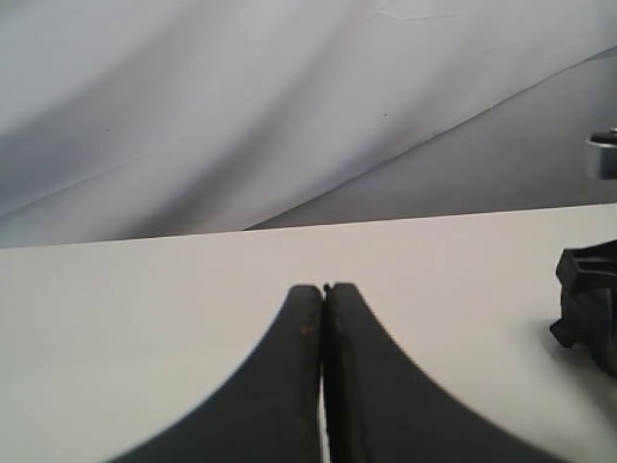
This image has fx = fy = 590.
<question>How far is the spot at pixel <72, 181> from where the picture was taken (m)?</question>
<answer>About 0.881 m</answer>
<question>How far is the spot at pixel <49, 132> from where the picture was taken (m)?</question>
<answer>About 0.845 m</answer>
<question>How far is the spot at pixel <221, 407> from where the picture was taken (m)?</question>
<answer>About 0.075 m</answer>
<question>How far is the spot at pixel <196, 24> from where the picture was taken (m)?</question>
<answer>About 0.819 m</answer>
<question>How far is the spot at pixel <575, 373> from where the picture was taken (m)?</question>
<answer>About 0.449 m</answer>
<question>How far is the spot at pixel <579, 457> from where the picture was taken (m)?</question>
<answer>About 0.378 m</answer>
